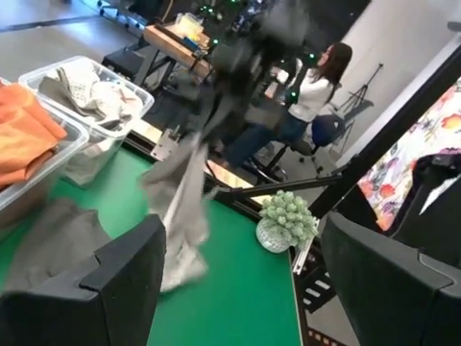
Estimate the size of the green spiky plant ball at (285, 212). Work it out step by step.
Real size ≈ 16.2 cm
Opposite edges: (275, 195), (304, 245)
Apparent size = √((304 - 275)² + (245 - 195)²) = 58 px
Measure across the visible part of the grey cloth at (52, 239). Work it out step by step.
Real size ≈ 14.9 cm
Opposite edges: (10, 266), (96, 213)
Apparent size = √((96 - 10)² + (266 - 213)²) = 101 px
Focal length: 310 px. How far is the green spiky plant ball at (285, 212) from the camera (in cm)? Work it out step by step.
Distance = focal length · real size / apparent size = 310 · 16.2 / 58 = 86.6 cm
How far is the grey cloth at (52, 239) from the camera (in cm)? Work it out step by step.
Distance = focal length · real size / apparent size = 310 · 14.9 / 101 = 45.7 cm
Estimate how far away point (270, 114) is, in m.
0.431
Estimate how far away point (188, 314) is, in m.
0.555
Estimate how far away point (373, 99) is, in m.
4.082
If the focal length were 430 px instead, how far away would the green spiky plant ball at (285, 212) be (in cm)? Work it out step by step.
Distance = focal length · real size / apparent size = 430 · 16.2 / 58 = 120.1 cm
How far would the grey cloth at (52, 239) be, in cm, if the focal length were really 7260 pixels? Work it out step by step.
Distance = focal length · real size / apparent size = 7260 · 14.9 / 101 = 1071.0 cm
